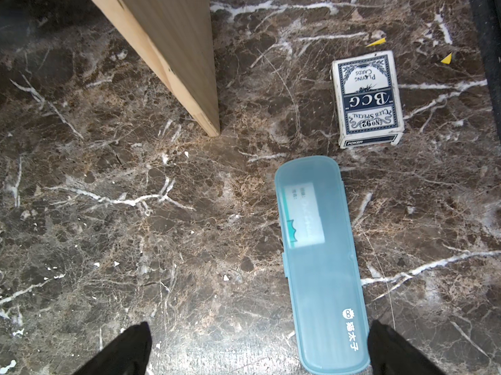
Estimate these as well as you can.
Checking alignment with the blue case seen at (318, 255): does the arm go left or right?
right

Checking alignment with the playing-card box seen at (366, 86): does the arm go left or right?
right

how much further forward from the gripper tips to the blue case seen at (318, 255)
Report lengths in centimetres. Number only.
13.6

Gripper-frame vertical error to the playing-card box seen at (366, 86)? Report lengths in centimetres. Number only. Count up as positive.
8.6

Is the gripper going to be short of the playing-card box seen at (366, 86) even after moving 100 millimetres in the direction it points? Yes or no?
yes

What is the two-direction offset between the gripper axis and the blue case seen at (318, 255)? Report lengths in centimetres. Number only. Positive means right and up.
[6.6, -6.8]

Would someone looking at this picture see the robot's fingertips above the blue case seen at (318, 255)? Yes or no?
no

